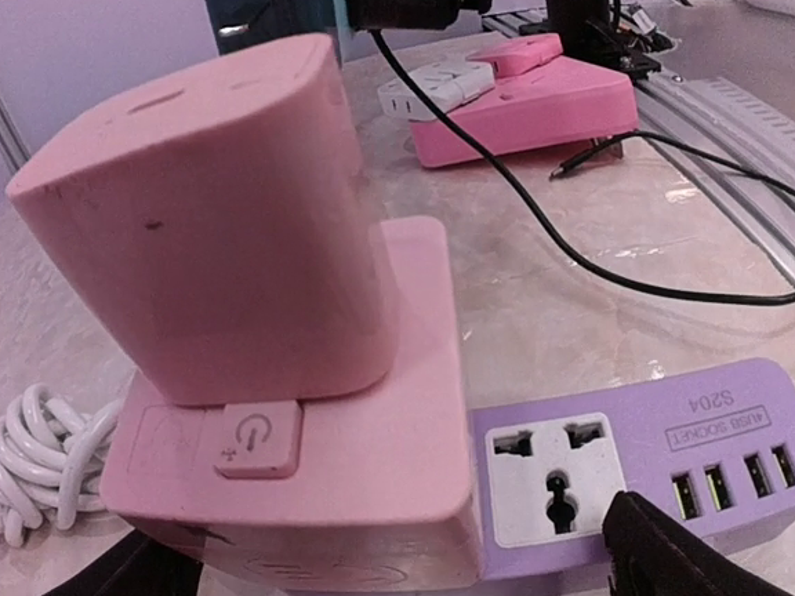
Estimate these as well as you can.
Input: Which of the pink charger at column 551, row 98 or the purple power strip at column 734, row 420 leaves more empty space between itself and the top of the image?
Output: the purple power strip
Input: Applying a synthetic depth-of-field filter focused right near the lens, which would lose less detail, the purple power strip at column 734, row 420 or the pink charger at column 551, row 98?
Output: the purple power strip
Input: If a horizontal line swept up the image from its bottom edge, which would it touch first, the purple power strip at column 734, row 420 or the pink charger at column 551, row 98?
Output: the purple power strip
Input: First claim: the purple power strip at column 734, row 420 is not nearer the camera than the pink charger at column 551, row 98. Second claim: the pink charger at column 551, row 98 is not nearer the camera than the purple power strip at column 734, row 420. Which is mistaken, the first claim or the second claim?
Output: the first claim
